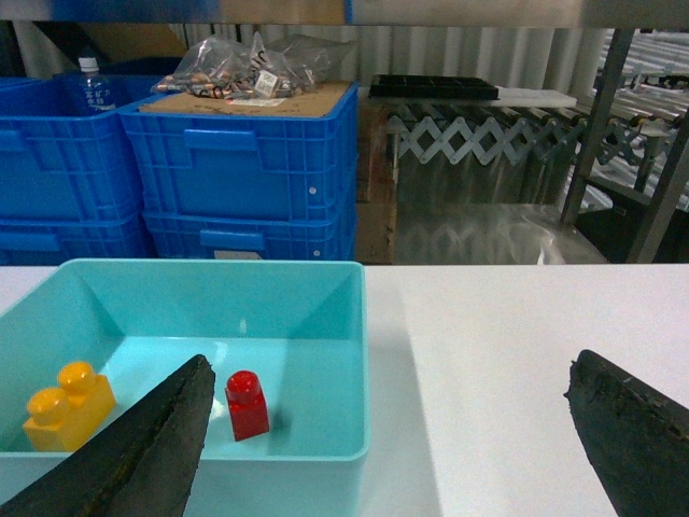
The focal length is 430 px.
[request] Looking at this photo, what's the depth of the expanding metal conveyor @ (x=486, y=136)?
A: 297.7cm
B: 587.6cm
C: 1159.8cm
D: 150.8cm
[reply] D
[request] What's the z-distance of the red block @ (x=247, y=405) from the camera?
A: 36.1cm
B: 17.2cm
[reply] A
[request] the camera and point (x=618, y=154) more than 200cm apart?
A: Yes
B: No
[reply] B
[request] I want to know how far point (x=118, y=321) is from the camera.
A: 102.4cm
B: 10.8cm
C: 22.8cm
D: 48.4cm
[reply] D
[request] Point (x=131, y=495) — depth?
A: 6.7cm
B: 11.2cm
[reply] A
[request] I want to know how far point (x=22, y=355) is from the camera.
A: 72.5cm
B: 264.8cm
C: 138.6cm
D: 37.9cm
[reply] D
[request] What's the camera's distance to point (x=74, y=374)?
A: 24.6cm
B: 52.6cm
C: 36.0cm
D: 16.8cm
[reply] C
